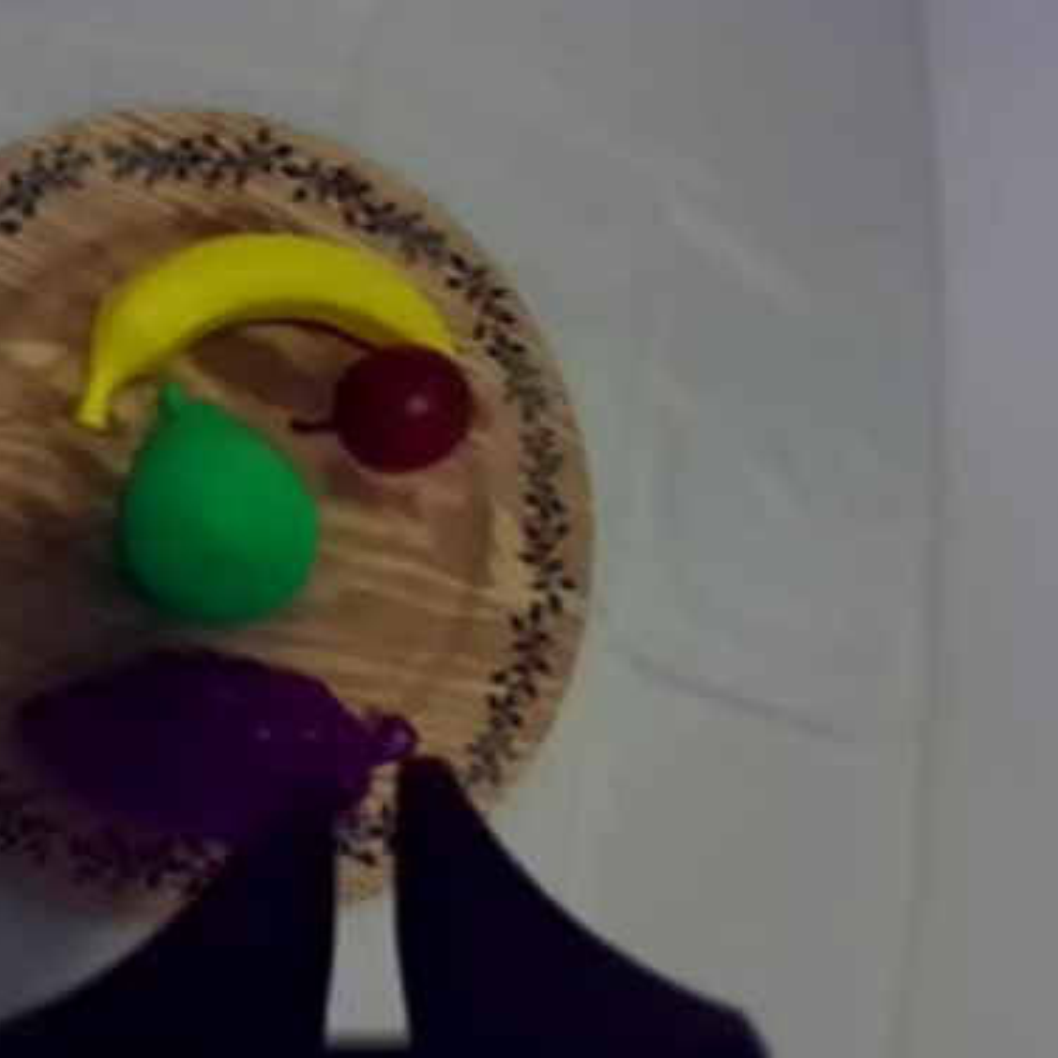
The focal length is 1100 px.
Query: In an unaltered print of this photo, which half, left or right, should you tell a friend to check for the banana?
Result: Left
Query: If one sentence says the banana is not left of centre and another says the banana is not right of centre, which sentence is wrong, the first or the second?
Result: The first
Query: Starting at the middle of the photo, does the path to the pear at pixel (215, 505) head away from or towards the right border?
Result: Away from
